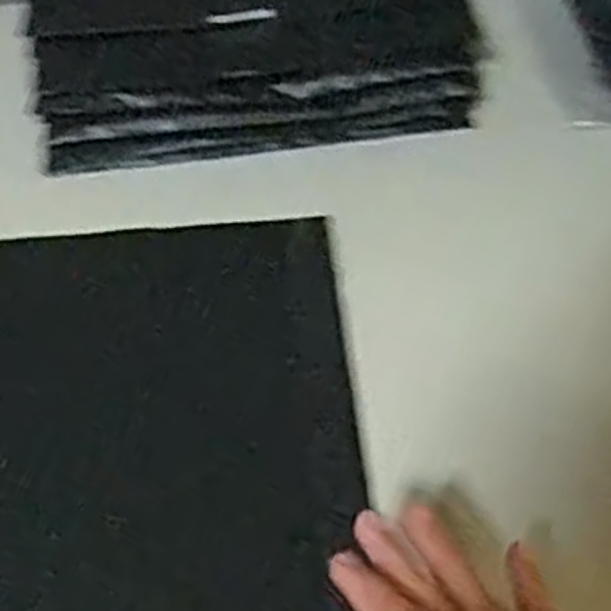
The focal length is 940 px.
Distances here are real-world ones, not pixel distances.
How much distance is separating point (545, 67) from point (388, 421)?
30.4 cm

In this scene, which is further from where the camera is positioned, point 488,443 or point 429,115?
point 429,115

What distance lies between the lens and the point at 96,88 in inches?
23.01

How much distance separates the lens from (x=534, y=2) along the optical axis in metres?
0.695

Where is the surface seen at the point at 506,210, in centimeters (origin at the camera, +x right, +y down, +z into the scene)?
(11.8, -5.6, 57.3)

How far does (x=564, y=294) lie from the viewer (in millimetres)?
536

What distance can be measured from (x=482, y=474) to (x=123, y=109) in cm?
31.3

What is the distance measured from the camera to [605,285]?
0.536 m

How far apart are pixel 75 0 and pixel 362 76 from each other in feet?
0.620

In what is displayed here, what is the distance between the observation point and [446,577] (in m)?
0.350

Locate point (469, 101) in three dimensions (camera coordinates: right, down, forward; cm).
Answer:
(10.5, -13.1, 62.3)

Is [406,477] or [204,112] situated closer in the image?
[406,477]

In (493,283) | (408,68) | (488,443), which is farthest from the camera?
(408,68)

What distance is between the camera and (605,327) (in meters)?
0.522

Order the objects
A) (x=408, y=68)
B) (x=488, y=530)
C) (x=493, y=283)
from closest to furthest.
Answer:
(x=488, y=530)
(x=493, y=283)
(x=408, y=68)

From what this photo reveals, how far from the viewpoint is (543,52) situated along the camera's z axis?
0.664m

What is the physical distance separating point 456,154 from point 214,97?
0.156 metres

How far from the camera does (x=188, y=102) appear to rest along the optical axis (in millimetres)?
594

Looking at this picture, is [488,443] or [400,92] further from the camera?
[400,92]

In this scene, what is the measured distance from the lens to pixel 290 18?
2.008 ft

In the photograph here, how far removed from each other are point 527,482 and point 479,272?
0.134 meters

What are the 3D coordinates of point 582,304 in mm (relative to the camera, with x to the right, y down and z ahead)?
(150, 0, 531)

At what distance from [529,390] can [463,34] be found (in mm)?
239
